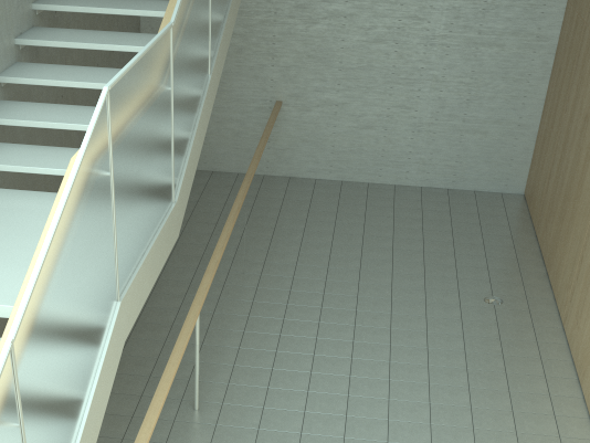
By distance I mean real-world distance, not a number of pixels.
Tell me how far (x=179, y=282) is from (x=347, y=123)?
3.78 m

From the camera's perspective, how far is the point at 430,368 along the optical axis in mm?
8092

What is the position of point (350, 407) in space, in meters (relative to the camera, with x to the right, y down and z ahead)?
(0.45, 1.38, 7.40)

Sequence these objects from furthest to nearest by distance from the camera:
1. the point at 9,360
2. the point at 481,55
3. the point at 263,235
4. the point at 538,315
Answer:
the point at 481,55
the point at 263,235
the point at 538,315
the point at 9,360

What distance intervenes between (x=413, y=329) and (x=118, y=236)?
4.36 m

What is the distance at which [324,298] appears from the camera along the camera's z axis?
30.5 feet

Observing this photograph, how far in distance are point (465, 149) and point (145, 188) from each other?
24.4 ft

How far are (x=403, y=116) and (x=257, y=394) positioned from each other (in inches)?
222

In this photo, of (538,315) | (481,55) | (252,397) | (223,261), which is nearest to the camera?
(252,397)

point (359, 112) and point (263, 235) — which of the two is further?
point (359, 112)

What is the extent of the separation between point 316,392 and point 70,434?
3.65m

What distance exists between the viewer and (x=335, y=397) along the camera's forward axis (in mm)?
7533

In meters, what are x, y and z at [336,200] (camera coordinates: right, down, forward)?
(0.48, -0.21, 11.94)

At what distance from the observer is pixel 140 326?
8513 mm

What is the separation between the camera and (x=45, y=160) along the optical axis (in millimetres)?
6860

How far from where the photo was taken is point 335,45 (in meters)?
12.2

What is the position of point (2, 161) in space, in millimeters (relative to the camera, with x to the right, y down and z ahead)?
(-1973, -393, 6790)

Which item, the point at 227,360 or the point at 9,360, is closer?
the point at 9,360

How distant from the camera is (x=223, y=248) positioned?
26.1ft

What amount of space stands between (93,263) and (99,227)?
19cm

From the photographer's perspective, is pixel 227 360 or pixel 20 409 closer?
pixel 20 409

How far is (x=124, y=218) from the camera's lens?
5.09 meters

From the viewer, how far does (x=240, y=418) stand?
714cm
